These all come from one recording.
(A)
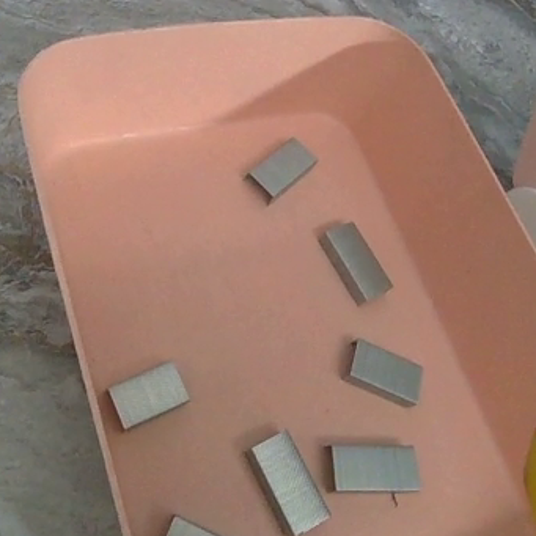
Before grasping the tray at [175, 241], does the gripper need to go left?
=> Yes
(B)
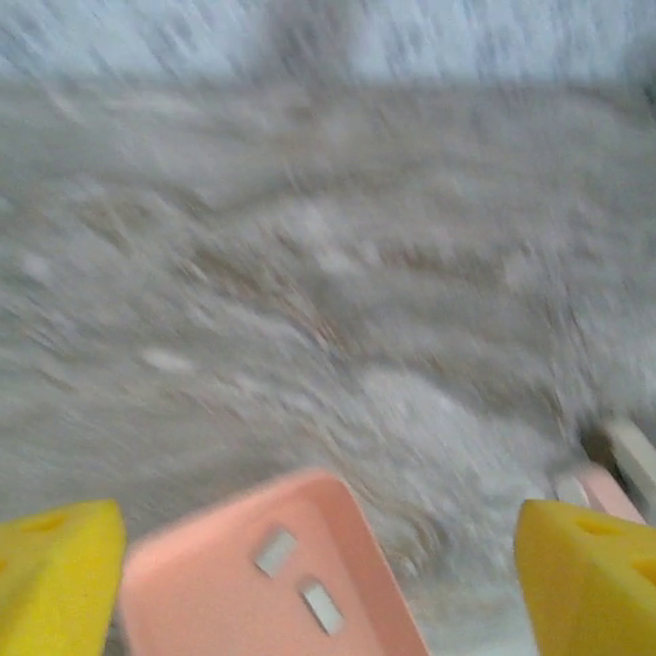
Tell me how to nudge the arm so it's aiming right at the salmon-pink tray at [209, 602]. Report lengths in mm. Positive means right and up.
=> -59, -190
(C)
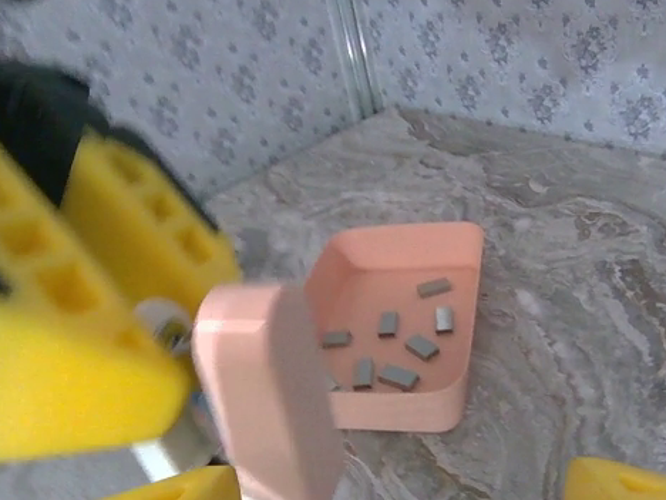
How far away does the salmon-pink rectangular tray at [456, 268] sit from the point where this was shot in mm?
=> 467
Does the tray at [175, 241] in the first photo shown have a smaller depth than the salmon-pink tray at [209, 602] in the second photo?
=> Yes
